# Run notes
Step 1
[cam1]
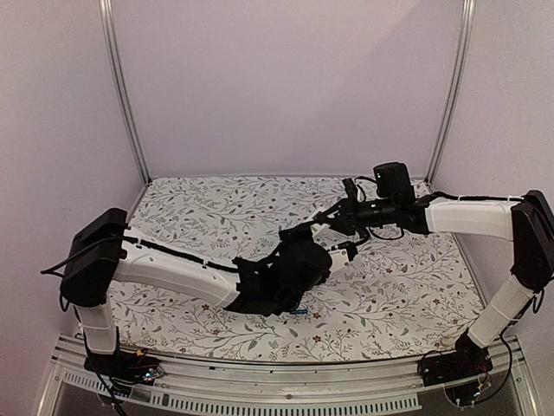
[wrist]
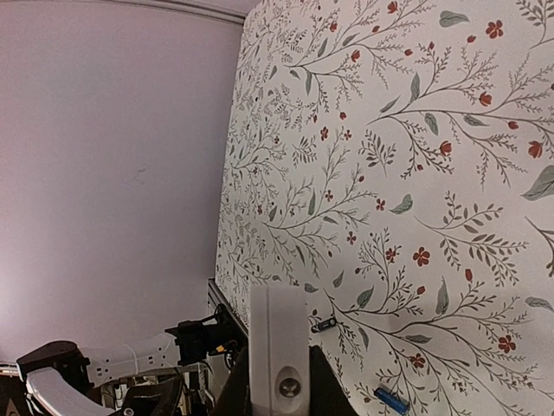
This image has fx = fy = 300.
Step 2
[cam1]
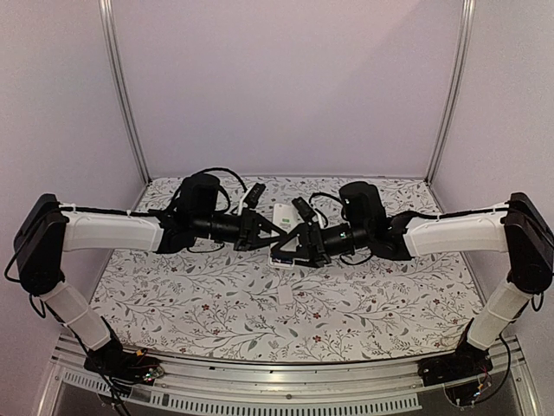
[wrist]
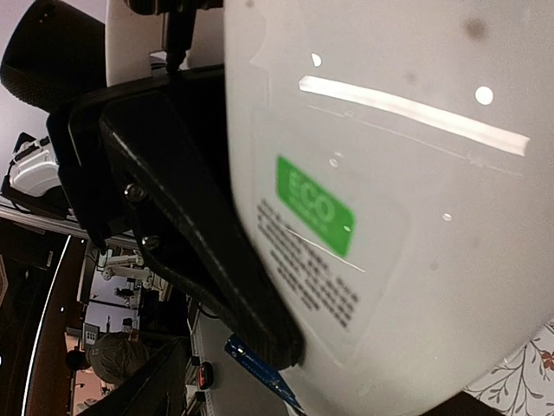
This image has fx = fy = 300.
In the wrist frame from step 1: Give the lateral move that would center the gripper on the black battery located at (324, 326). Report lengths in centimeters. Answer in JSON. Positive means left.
{"left_cm": -5.5}
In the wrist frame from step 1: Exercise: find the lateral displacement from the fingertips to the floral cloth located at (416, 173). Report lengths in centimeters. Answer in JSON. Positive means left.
{"left_cm": -12.0}
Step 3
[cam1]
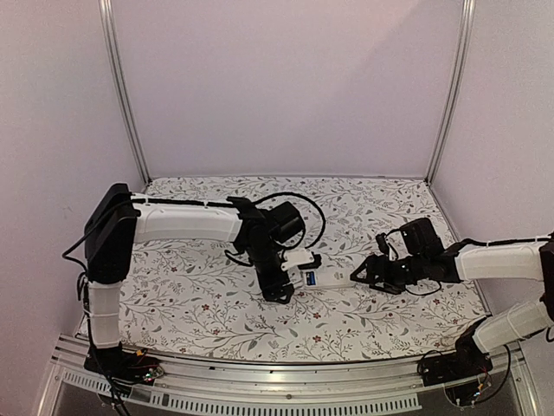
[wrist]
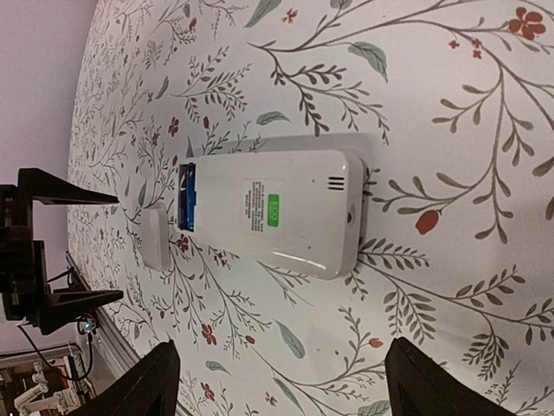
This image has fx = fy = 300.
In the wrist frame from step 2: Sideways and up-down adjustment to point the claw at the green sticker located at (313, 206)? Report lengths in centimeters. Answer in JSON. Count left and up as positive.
{"left_cm": -0.3, "up_cm": 7.2}
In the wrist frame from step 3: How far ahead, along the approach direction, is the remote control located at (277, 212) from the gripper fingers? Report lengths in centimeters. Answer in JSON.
{"result_cm": 5.9}
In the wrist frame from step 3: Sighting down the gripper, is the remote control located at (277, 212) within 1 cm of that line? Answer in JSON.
{"result": false}
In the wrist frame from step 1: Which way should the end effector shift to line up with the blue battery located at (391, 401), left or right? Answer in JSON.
{"result": "right"}
